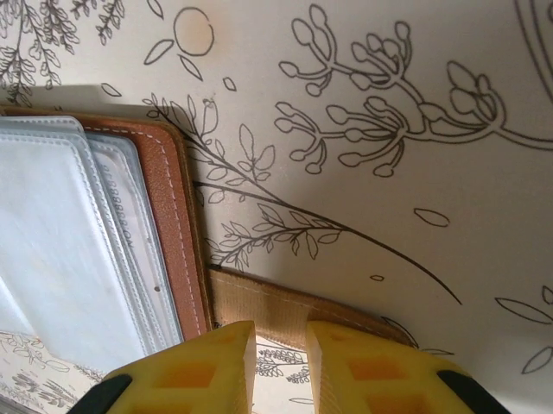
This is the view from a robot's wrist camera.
the spot at pixel <123, 279> camera depth: 9.8 cm
the spot at pixel <160, 257> to the spot at pixel <143, 198> dist: 1.8 cm
3D dist the spot at pixel <278, 365> to the spot at pixel <380, 367>: 4.5 cm
depth order the spot at pixel <278, 365> vs the spot at pixel <120, 143> - farther: The spot at pixel <278, 365>
